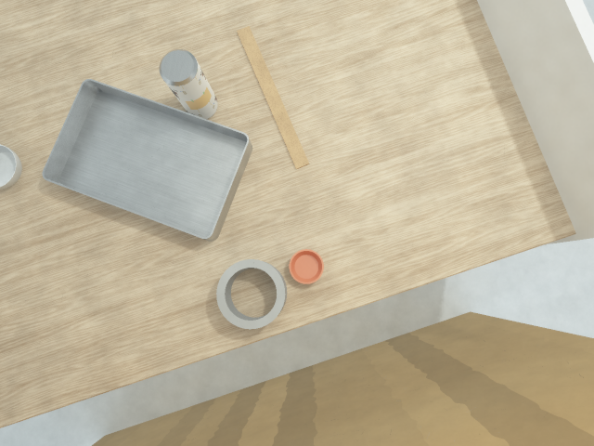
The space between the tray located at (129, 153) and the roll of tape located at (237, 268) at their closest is 54 millimeters.
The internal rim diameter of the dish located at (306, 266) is 48 millimeters.
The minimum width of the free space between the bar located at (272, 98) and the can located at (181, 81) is 75 millimeters.
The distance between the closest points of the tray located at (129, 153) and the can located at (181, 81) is 5 millimeters.
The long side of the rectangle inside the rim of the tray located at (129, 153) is 279 millimeters.
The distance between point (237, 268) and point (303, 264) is 105 millimeters.
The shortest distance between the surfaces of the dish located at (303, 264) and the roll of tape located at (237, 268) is 14 millimeters.
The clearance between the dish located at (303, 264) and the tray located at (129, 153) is 122 millimeters.
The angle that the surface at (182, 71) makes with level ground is 0 deg.
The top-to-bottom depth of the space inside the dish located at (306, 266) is 15 millimeters.
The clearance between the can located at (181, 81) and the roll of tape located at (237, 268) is 243 millimeters.
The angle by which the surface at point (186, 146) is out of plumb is 90 deg.
